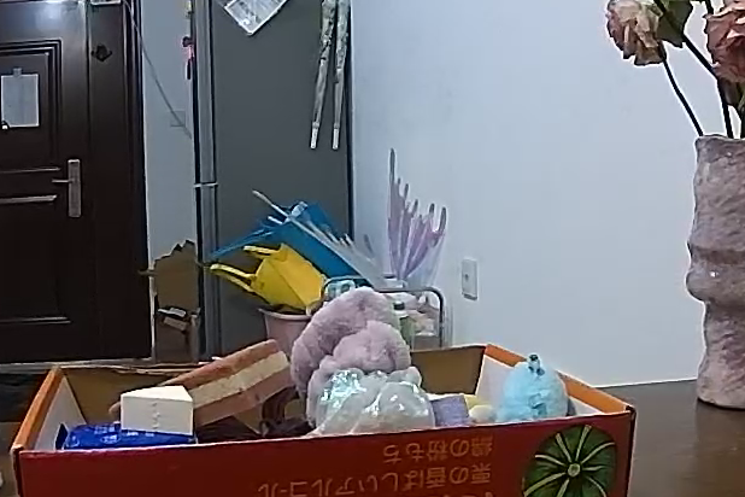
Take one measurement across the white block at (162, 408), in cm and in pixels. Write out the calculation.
True size ≈ 4.4 cm
Edges: (117, 405), (193, 411)
Size in the image = sqrt((193 - 117)^2 + (411 - 405)^2) = 76 px
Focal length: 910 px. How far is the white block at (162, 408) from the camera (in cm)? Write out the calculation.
Distance from the camera = focal length * true size / size in the image = 910 * 4.4 / 76 = 52.7 cm
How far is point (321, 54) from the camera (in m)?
3.133
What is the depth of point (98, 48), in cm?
463.2
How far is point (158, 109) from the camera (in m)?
4.714
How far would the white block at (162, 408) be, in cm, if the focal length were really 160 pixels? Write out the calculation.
Distance from the camera = focal length * true size / size in the image = 160 * 4.4 / 76 = 9.3 cm
